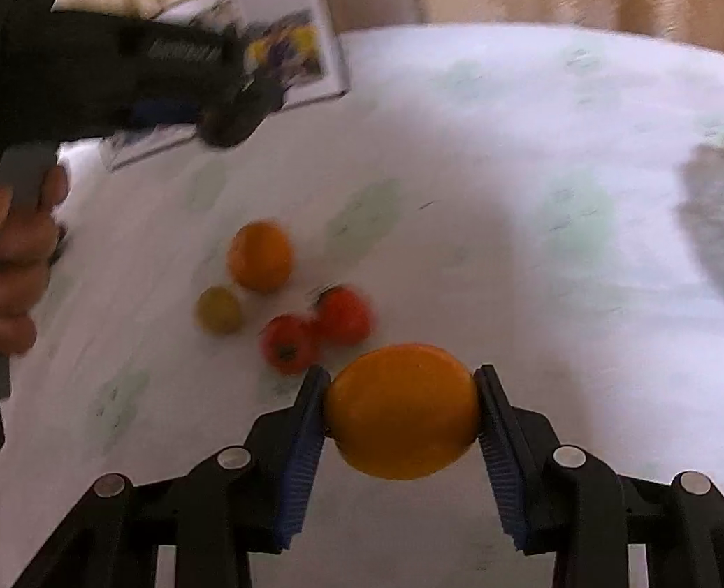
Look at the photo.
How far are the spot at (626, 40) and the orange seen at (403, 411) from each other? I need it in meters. approx. 0.41 meters
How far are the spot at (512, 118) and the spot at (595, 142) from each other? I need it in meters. approx. 0.07 meters
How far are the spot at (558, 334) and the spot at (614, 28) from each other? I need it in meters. approx. 0.62 meters
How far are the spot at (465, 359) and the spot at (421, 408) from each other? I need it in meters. approx. 0.09 meters
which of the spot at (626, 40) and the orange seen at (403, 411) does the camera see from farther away the spot at (626, 40)
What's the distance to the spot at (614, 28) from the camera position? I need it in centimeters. approx. 49 centimeters
